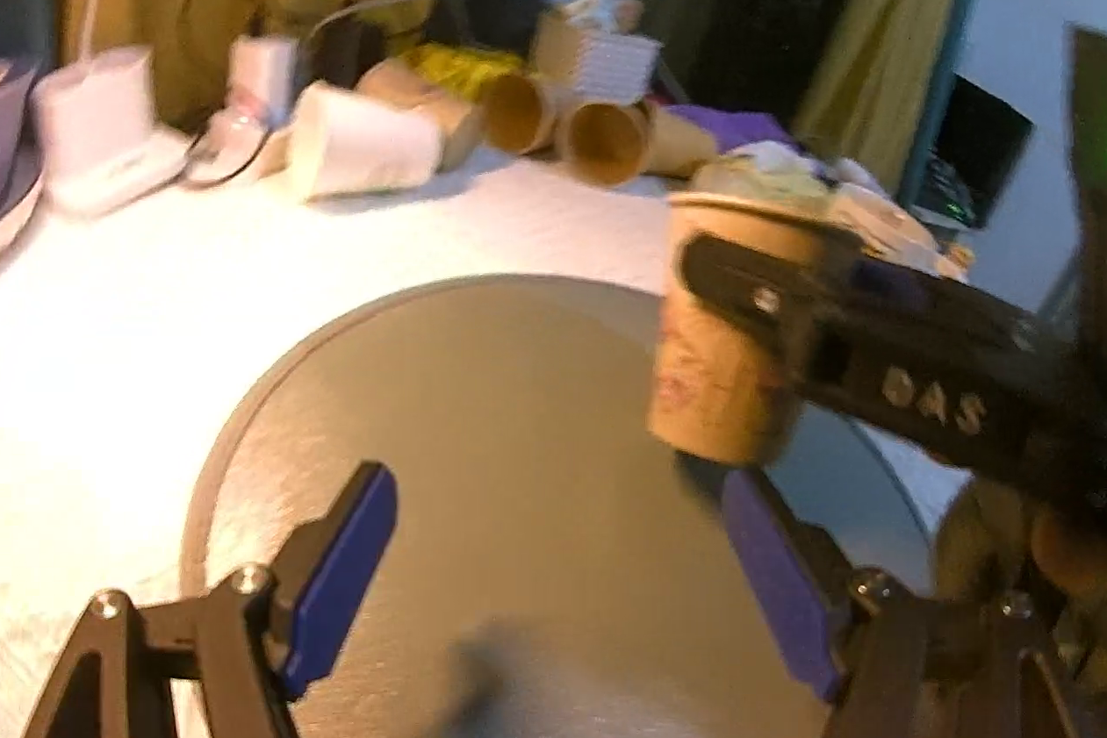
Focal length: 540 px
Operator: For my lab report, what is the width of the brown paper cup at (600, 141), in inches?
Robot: Roughly 3.0in
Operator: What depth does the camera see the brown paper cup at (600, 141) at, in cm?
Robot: Roughly 44.1cm
